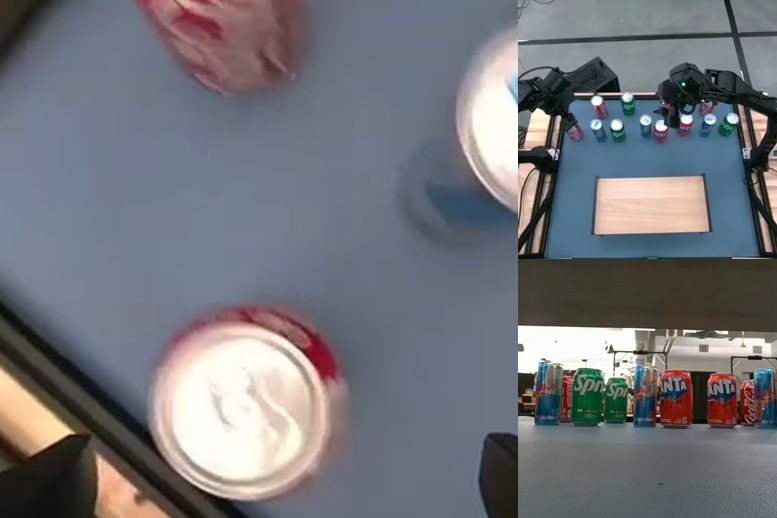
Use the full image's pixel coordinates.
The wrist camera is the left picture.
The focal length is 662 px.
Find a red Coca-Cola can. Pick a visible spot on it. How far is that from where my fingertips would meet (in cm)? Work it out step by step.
Where the fingertips would meet: at (290, 463), depth ≈ 11.0 cm
Red Coca-Cola can: at (239, 400), depth ≈ 21.4 cm
Ahead = object depth - fingertip depth = 21.4 - 11.0 = 10.4 cm
Right of the fingertips ≈ -0.7 cm
Down from the fingertips ≈ -0.2 cm
Distance = √(ahead² + right² + down²) = √(10.4² + (-0.7)² + (-0.2)²) = 10.4 cm
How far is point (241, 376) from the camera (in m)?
0.213
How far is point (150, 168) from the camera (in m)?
0.327
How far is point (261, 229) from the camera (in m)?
0.323
